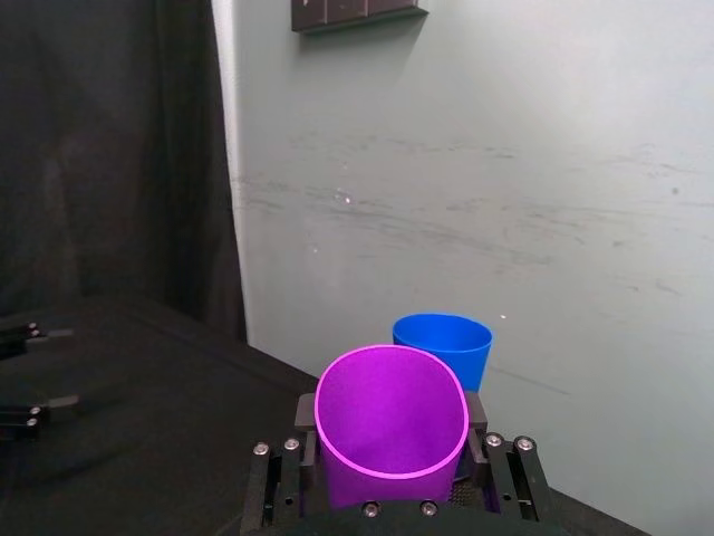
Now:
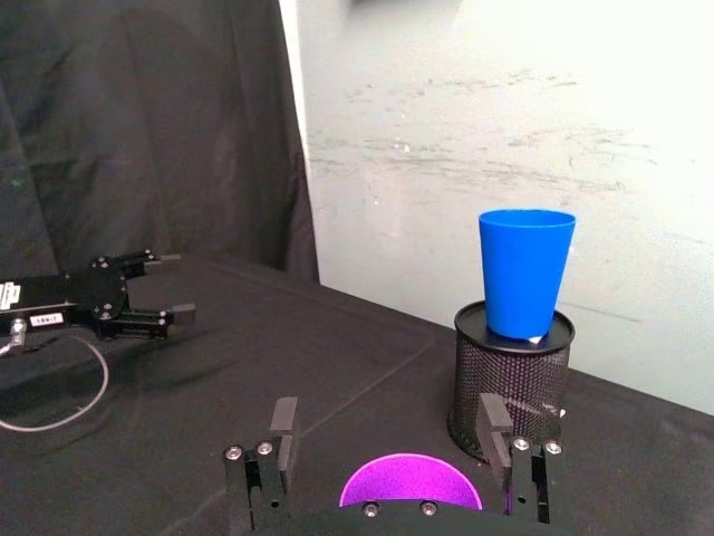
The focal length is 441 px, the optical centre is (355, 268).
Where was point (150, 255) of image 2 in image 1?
[34, 330]
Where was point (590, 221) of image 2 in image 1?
[521, 292]
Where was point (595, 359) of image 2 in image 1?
[524, 426]
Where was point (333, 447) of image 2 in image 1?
out of view
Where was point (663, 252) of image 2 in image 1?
[589, 328]
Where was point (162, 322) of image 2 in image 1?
[32, 422]
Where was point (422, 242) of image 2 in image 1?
[359, 296]
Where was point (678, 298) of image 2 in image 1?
[602, 374]
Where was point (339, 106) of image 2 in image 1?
[282, 150]
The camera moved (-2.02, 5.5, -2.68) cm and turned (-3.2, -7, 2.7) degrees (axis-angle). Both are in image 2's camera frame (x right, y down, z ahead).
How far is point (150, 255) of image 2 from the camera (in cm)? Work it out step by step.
In image 1: (34, 330)
Lens distortion: small
Without the rotation = (34, 330) rotated by (3.2, 7, -2.7) degrees = (114, 314)
Parallax in y = 314 − 255 = 59 px
Pixels from centre = 314 − 268 = 46 px
Depth = (focal length × move down − pixels from centre × move ahead) ÷ parallax = (441 × 5.5 − 46 × (-2.68)) ÷ 59 = (2425.5 − (-123.28)) ÷ 59 = 2548.78 ÷ 59 = 43.2 cm
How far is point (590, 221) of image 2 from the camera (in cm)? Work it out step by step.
In image 1: (521, 292)
Lens distortion: small
Without the rotation = (521, 292) rotated by (3.2, 7, -2.7) degrees = (586, 258)
Parallax in y = 258 − 221 = 37 px
Pixels from centre = 258 − 268 = -10 px
Depth = (focal length × move down − pixels from centre × move ahead) ÷ parallax = (441 × 5.5 − (-10) × (-2.68)) ÷ 37 = (2425.5 − 26.8) ÷ 37 = 2398.7 ÷ 37 = 64.8 cm
